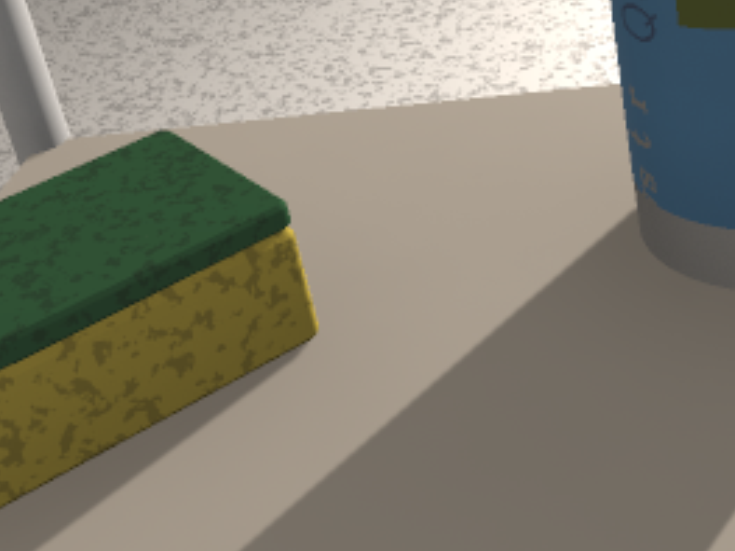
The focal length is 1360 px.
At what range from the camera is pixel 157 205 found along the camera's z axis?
0.967ft

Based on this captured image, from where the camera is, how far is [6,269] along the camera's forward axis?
0.28m

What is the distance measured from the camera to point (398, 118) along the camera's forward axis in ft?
1.28

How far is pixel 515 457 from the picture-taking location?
255mm

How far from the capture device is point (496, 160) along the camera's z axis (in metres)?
0.36

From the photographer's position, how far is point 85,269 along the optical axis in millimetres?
277

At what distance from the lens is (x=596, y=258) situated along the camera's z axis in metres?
0.31

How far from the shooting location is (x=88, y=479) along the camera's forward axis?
276 millimetres

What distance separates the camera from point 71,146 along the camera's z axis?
1.377 feet
